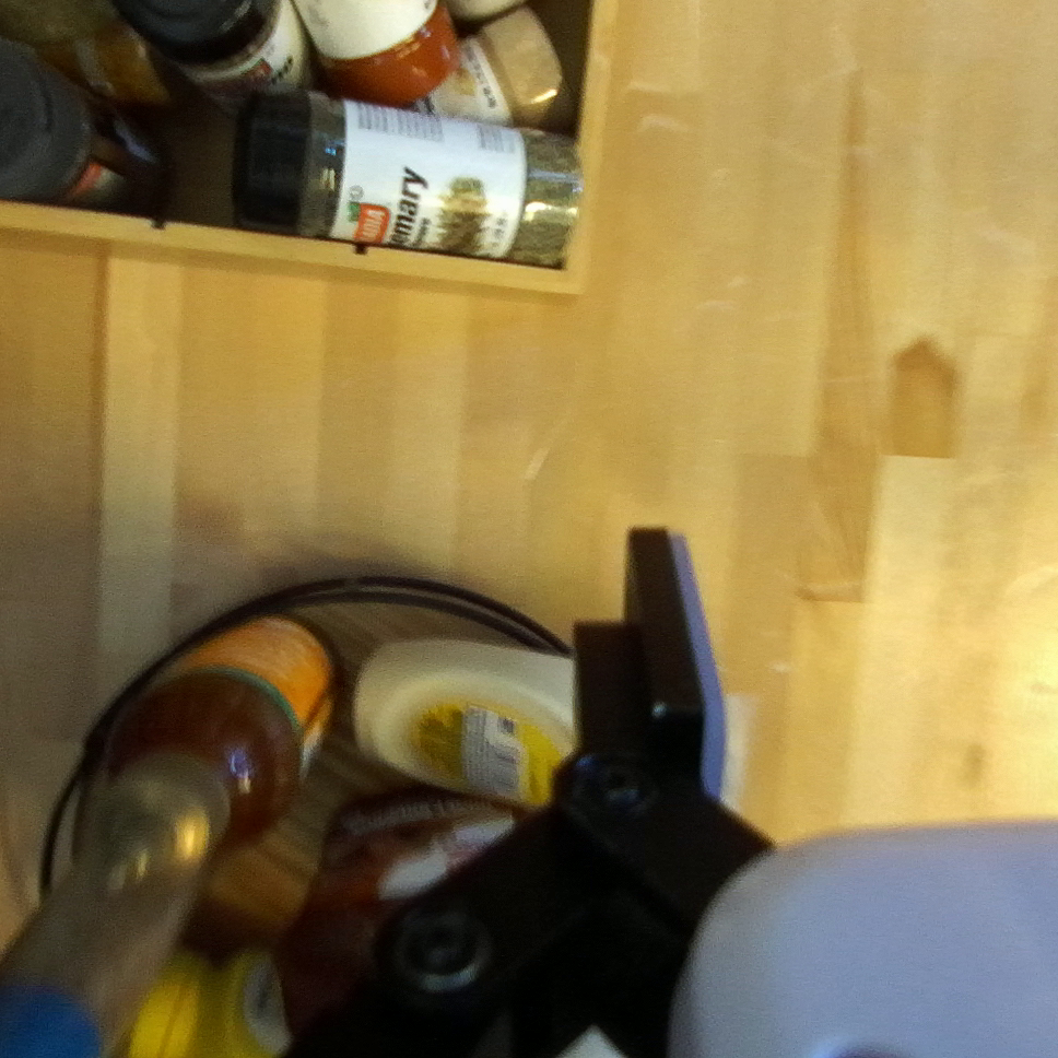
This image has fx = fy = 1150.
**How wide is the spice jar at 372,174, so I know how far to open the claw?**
42 mm

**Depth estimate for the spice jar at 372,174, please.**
349 mm

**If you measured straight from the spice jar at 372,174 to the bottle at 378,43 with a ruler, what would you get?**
42 mm

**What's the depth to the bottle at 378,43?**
354 mm

